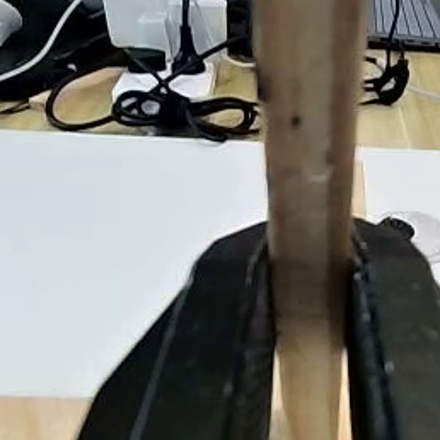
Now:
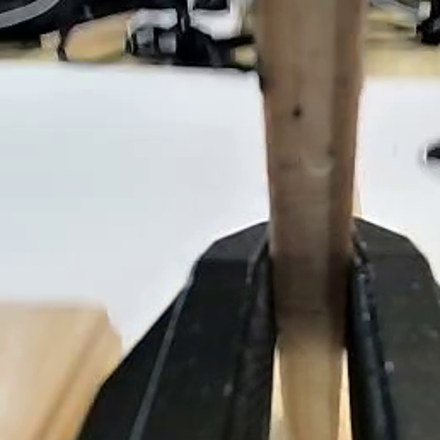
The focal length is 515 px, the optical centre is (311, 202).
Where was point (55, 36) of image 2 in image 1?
[42, 94]
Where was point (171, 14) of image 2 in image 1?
[151, 78]
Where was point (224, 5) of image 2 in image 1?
[200, 68]
